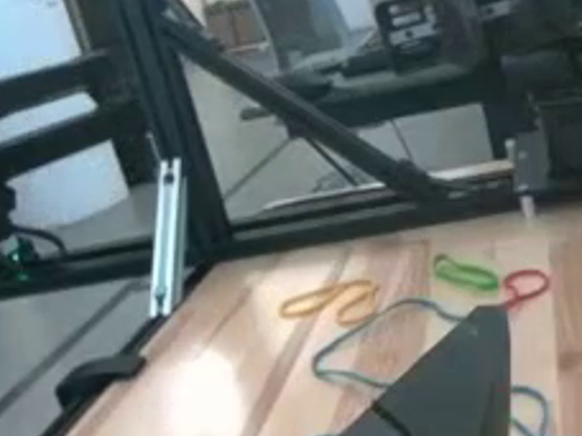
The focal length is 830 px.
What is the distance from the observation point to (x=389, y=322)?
1.970 feet

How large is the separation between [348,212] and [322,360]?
0.903ft

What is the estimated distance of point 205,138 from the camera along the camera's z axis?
84.5cm

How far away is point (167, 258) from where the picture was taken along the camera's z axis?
76.9 centimetres

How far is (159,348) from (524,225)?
1.022 feet

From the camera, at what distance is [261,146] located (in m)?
0.87

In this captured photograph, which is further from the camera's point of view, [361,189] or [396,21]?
[361,189]

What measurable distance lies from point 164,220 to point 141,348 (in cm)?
14.2

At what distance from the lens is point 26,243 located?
94.8 centimetres

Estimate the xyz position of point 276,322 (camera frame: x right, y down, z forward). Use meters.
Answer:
(-0.008, 0.079, 0.655)

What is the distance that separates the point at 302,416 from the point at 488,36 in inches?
11.49

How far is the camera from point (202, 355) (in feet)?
2.09

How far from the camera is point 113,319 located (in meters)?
0.77

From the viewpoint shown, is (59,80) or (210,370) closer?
(210,370)

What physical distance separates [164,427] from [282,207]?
36.7cm

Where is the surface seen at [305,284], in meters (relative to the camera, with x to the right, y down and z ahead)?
(0.014, 0.055, 0.715)

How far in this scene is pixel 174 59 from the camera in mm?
795

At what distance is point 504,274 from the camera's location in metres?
0.62

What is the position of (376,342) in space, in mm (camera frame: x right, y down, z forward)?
(60, 86, 575)

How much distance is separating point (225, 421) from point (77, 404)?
140mm
